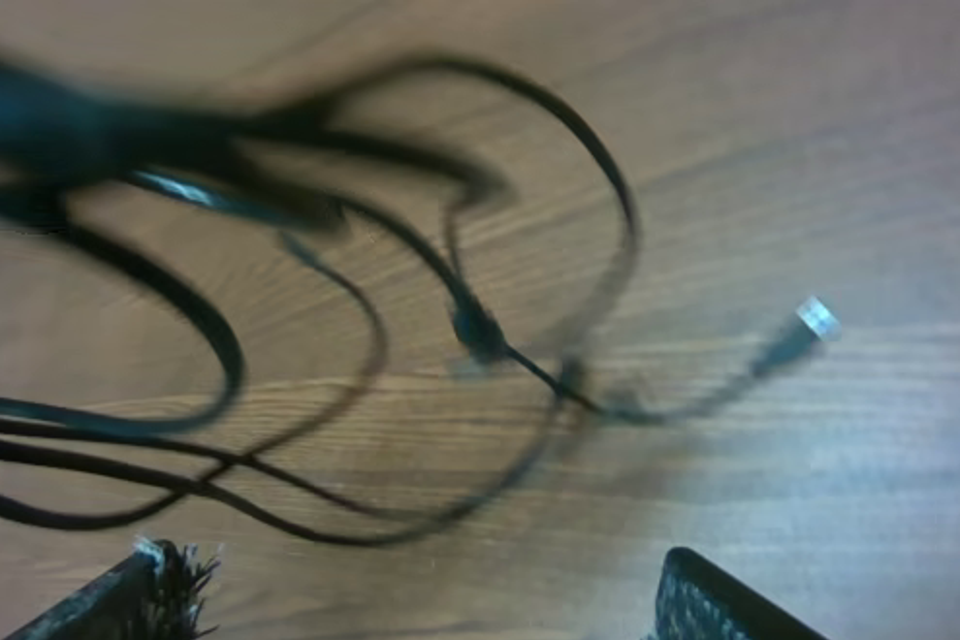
* **lateral move to align with the small plug near (x=811, y=328):** 19.6 cm to the right.
* **fingertip plane to the small plug near (x=811, y=328):** 23.0 cm.
